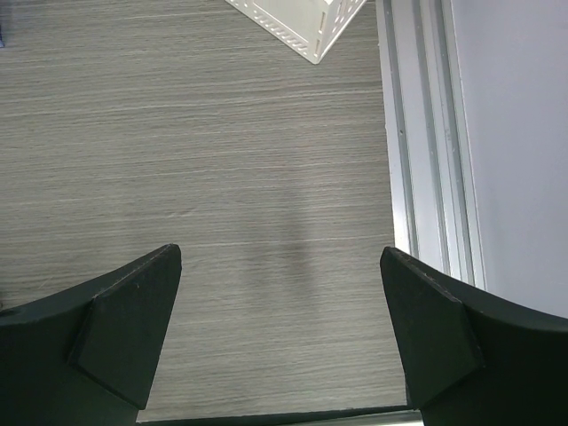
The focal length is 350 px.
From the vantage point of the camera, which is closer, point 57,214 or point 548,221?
point 548,221

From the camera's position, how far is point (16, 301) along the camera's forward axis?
0.31 metres

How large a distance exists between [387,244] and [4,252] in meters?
0.35

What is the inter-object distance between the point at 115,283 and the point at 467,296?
0.314 feet

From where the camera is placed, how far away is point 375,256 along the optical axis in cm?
31.9

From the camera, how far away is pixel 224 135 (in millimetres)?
326

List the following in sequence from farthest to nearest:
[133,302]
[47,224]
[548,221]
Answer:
[47,224]
[548,221]
[133,302]

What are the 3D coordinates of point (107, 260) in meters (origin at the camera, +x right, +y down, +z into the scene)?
(-0.162, 0.044, 0.315)

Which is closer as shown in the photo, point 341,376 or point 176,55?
point 341,376

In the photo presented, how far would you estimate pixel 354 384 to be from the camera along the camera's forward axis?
310mm

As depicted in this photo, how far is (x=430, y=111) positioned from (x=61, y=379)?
0.37m

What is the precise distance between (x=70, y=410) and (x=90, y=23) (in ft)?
1.21

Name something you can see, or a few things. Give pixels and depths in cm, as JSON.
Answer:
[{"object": "metal rail", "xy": [426, 134], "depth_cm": 34.8}]

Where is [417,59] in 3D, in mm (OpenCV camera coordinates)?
(136, -157, 354)

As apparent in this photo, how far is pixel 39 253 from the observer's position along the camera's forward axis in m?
0.31

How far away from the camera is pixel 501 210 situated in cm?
33.3

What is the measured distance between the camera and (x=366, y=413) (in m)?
0.31

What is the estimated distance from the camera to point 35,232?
0.32m
